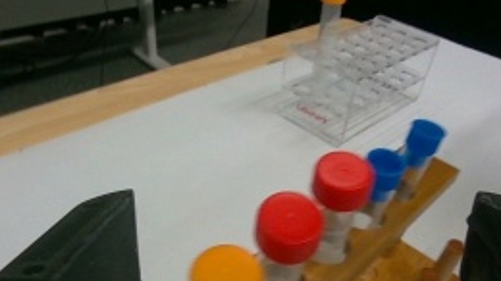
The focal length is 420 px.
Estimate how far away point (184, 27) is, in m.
2.29
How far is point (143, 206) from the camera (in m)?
0.31
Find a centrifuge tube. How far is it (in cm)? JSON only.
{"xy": [288, 214], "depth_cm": 12.9}
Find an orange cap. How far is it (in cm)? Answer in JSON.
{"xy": [226, 270], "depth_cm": 11.8}
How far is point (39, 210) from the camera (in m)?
0.30
